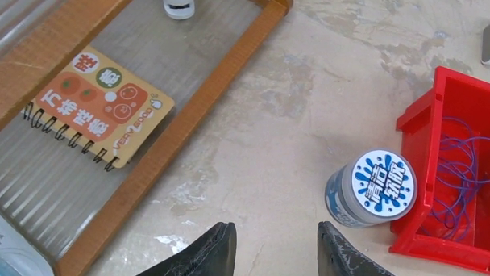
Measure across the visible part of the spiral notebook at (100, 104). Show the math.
Physical size ~ 7.9 cm
Edge pixels: (77, 142), (124, 68)
Size in the image = sqrt((124 - 77)**2 + (142 - 68)**2) = 88 px
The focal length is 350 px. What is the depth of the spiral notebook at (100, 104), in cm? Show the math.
Distance = focal length * physical size / size in the image = 350 * 7.9 / 88 = 31.4 cm
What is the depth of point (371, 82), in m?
0.404
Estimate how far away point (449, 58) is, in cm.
43.8
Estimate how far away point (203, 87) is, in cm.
33.4
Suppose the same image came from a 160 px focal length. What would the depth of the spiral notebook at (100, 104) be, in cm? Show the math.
Distance = focal length * physical size / size in the image = 160 * 7.9 / 88 = 14.4 cm
